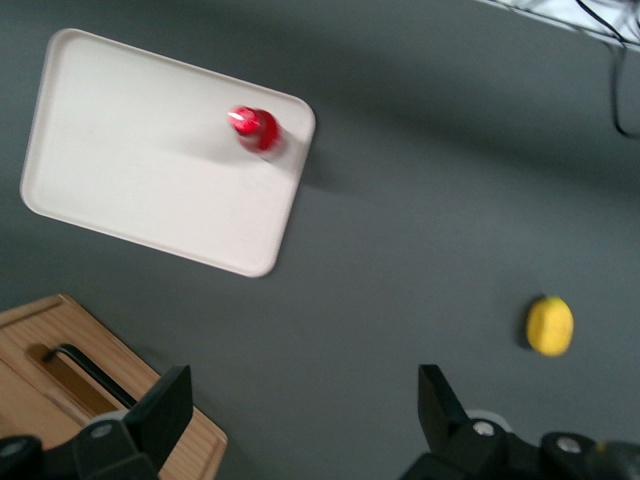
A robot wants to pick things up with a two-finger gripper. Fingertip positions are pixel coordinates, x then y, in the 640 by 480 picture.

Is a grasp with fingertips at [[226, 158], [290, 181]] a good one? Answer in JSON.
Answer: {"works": false, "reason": "misses"}

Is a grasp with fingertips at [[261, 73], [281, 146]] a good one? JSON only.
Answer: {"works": false, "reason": "slips"}

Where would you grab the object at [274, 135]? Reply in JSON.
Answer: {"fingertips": [[220, 112], [284, 137]]}

